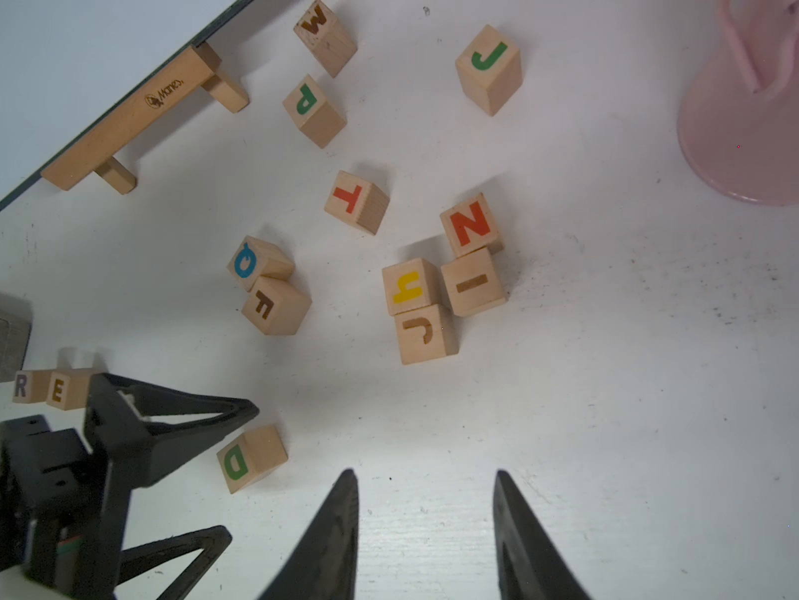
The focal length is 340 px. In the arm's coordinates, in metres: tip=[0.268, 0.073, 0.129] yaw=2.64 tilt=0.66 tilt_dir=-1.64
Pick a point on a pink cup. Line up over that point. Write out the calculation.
Pink cup: pixel (790, 113)
Going straight down, the gripper lands at: (490, 410)
Gap right in the image ≈ 0.158 m
Gap up in the image ≈ 0.148 m
Image right, in the arm's axes = (cos(yaw), sin(yaw)) = (cos(2.64), sin(2.64)) = (-0.877, 0.481)
Image up, in the arm's axes = (-sin(yaw), cos(yaw)) = (-0.481, -0.877)
Move = gap right × image right + gap up × image up = 0.158 × (-0.877, 0.481) + 0.148 × (-0.481, -0.877) = (-0.210, -0.054) m
New position = tip + move = (0.268, 0.073) + (-0.210, -0.054) = (0.058, 0.019) m
Length of the move = √((-0.210)² + (-0.054)²) = 0.217 m
Lined up before moving (within 0.02 m)? 0.217 ≥ 0.02, so no
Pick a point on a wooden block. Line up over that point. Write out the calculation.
Wooden block: pixel (488, 63)
Going straight down, the gripper lands at: (490, 410)
Gap right in the image ≈ 0.008 m
Gap up in the image ≈ 0.198 m
Image right, in the arm's axes = (cos(yaw), sin(yaw)) = (cos(2.64), sin(2.64)) = (-0.877, 0.481)
Image up, in the arm's axes = (-sin(yaw), cos(yaw)) = (-0.481, -0.877)
Move = gap right × image right + gap up × image up = 0.008 × (-0.877, 0.481) + 0.198 × (-0.481, -0.877) = (-0.102, -0.170) m
New position = tip + move = (0.268, 0.073) + (-0.102, -0.170) = (0.166, -0.097) m
Length of the move = √((-0.102)² + (-0.170)²) = 0.198 m
Lined up before moving (within 0.02 m)? 0.198 ≥ 0.02, so no
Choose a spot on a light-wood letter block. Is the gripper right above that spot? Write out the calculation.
Light-wood letter block: pixel (318, 119)
Going straight down, the gripper lands at: (490, 410)
Gap right in the image ≈ -0.121 m
Gap up in the image ≈ 0.195 m
Image right, in the arm's axes = (cos(yaw), sin(yaw)) = (cos(2.64), sin(2.64)) = (-0.877, 0.481)
Image up, in the arm's axes = (-sin(yaw), cos(yaw)) = (-0.481, -0.877)
Move = gap right × image right + gap up × image up = -0.121 × (-0.877, 0.481) + 0.195 × (-0.481, -0.877) = (0.012, -0.229) m
New position = tip + move = (0.268, 0.073) + (0.012, -0.229) = (0.280, -0.156) m
Length of the move = √(0.012² + (-0.229)²) = 0.229 m
Lined up (within 0.02 m)? 0.229 ≥ 0.02, so no
